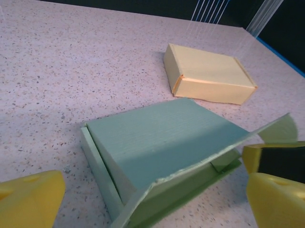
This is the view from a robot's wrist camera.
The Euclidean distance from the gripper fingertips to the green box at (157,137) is 8.8cm.
